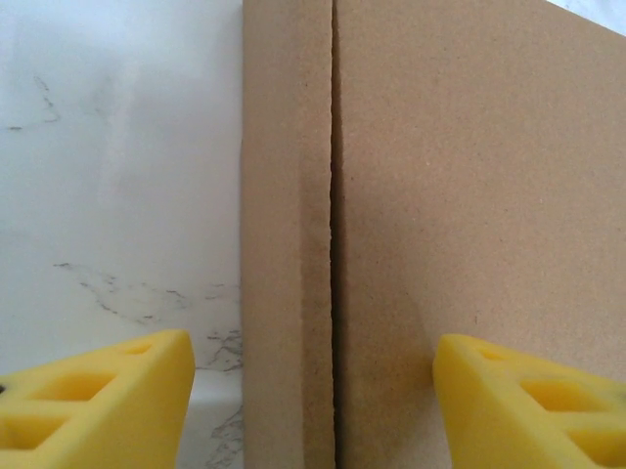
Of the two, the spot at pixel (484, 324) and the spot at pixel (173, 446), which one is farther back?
the spot at pixel (484, 324)
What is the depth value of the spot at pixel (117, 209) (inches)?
4.4 inches
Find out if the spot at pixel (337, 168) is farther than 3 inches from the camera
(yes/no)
yes
